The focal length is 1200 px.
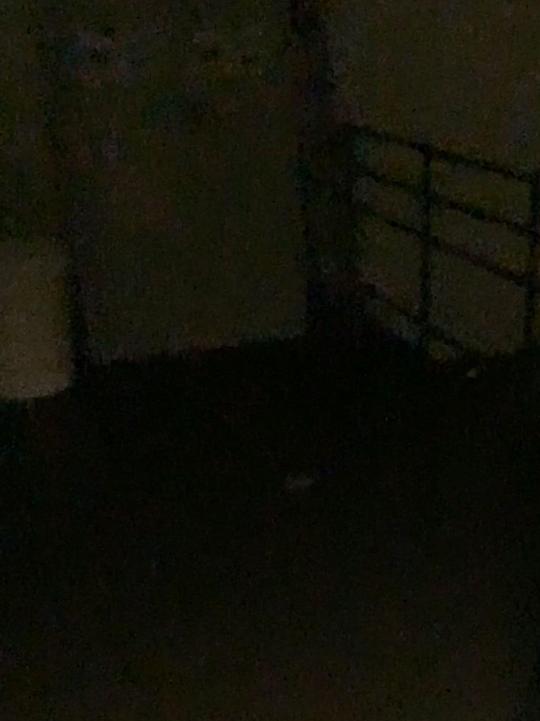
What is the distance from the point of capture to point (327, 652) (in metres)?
2.87

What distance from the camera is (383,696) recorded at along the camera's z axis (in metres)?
2.67

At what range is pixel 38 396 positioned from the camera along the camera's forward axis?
4.84m

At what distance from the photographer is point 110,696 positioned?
275 cm
